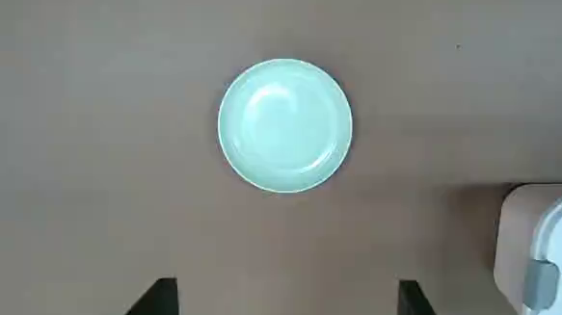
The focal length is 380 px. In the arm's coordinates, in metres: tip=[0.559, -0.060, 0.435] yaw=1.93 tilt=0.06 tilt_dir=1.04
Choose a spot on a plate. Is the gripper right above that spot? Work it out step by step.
Plate: at (285, 122)
Going straight down, the gripper lands at: (299, 149)
Error right in the image ≈ -0.021 m
Error up in the image ≈ 0.042 m
Image right, in the arm's axes = (cos(yaw), sin(yaw)) = (cos(1.93), sin(1.93)) = (-0.352, 0.936)
Image up, in the arm's axes = (-sin(yaw), cos(yaw)) = (-0.936, -0.352)
Move = error right * image right + error up * image up = -0.021 * (-0.352, 0.936) + 0.042 * (-0.936, -0.352) = (-0.032, -0.034) m
Target = tip + move = (0.559, -0.060) + (-0.032, -0.034) = (0.527, -0.094) m
Length of the move = sqrt((-0.032)^2 + (-0.034)^2) = 0.047 m
Lined up (within 0.02 m)? 0.047 >= 0.02, so no
